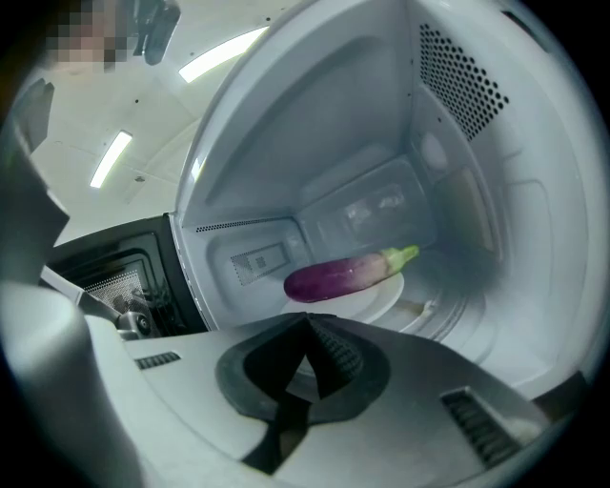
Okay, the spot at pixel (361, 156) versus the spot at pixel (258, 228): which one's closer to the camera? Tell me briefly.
The spot at pixel (361, 156) is in front.
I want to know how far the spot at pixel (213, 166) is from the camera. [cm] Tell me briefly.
Looks like 9.3 cm.
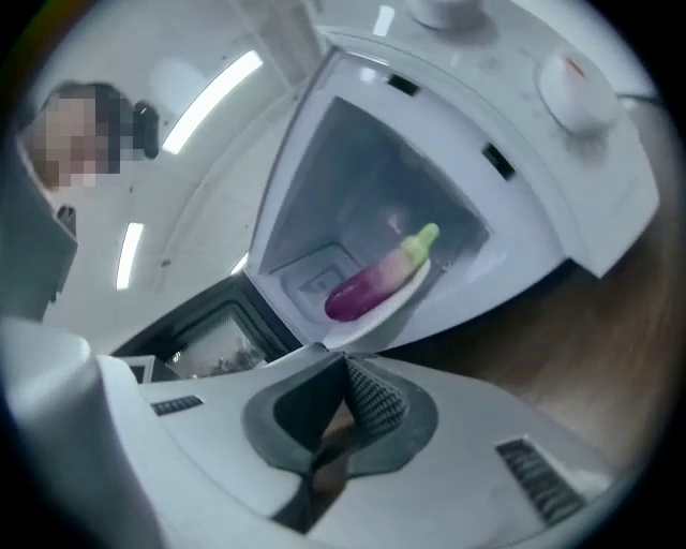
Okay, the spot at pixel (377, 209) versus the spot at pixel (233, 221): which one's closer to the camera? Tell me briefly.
The spot at pixel (377, 209) is in front.
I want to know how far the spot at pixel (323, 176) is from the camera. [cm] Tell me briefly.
Looks like 18.2 cm.
